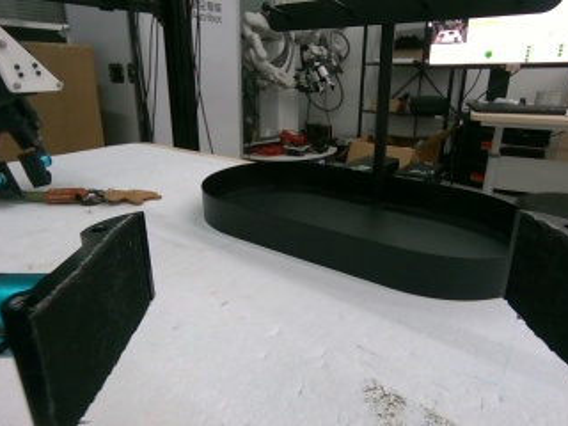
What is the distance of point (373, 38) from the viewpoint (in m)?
3.22

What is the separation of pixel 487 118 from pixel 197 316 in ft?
4.28

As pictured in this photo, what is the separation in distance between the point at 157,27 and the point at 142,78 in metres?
0.27

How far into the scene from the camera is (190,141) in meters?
1.53

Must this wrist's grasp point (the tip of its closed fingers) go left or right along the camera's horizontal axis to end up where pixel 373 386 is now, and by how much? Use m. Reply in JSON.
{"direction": "right", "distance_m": 0.031}

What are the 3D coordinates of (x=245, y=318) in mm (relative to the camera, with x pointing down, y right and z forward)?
(60, -22, 221)

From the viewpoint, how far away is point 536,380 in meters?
0.18

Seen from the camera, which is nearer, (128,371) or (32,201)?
(128,371)

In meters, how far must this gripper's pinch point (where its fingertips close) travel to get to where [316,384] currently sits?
0.10

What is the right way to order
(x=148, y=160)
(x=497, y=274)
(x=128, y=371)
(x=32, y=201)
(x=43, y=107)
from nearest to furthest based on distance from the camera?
1. (x=128, y=371)
2. (x=497, y=274)
3. (x=32, y=201)
4. (x=148, y=160)
5. (x=43, y=107)

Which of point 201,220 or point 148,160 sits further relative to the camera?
point 148,160

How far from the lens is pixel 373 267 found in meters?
0.25

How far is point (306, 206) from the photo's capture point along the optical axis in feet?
1.30

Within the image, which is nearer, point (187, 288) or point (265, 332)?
point (265, 332)

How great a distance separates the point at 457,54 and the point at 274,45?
1.71 m

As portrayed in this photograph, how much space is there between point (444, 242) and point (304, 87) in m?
2.90

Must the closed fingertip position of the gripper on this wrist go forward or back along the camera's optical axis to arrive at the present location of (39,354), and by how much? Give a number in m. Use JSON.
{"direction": "back", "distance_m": 0.058}

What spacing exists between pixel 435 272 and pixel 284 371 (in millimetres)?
113

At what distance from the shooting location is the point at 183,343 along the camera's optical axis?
0.20m

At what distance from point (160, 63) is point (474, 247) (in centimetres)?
159.5

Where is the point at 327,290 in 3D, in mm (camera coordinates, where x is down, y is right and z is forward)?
(50, 28, 249)

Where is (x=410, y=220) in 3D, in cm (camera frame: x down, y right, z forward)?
(0.7, 11.9, 36.0)

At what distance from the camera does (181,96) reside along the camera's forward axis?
1.46m

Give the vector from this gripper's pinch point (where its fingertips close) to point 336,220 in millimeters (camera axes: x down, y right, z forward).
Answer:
(1, 40, 248)

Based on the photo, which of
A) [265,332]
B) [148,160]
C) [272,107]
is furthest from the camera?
[272,107]

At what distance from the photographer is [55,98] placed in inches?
71.45

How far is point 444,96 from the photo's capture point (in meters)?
2.82
